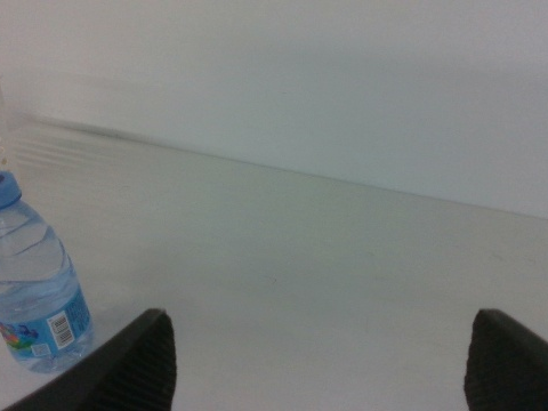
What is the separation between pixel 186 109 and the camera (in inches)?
28.48

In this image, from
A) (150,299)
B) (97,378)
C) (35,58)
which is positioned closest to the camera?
(97,378)

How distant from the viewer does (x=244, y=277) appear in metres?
0.512

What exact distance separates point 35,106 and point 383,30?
583mm

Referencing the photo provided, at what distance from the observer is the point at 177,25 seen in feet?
2.172

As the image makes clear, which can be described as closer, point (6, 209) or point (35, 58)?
point (6, 209)

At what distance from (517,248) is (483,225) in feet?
0.158

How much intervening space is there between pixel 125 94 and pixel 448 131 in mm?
456

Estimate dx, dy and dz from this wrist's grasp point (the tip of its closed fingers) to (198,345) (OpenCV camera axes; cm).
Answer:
(-7.6, 8.8, 32.6)

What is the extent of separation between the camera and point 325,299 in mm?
482

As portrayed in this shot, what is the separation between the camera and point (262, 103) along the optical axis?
2.183 ft

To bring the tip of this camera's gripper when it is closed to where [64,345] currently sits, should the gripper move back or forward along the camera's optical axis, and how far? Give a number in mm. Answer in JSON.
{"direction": "forward", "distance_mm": 286}

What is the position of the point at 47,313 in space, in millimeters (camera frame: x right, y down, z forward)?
(-164, 78, 383)

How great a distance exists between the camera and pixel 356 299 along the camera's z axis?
48.0cm

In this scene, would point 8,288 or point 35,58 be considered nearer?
point 8,288

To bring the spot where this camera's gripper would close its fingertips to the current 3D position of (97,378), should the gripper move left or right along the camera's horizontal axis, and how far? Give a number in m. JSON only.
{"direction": "left", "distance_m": 0.040}

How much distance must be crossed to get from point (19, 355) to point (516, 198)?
1.693 feet

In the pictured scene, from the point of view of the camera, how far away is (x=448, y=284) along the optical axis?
0.489 m

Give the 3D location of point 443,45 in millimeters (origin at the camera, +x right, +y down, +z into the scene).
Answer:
(177, -167, 534)

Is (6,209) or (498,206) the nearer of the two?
(6,209)

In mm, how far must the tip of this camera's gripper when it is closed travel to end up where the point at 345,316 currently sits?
353

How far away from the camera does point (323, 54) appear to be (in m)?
0.597

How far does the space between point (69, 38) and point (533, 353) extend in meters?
0.785

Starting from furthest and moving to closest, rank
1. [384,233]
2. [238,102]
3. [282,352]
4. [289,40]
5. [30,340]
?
[238,102] > [289,40] > [384,233] > [282,352] > [30,340]

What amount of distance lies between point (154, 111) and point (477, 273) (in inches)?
19.32

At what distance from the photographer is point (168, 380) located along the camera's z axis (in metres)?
0.114

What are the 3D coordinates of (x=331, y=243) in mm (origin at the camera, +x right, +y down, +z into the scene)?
(62, 41, 553)
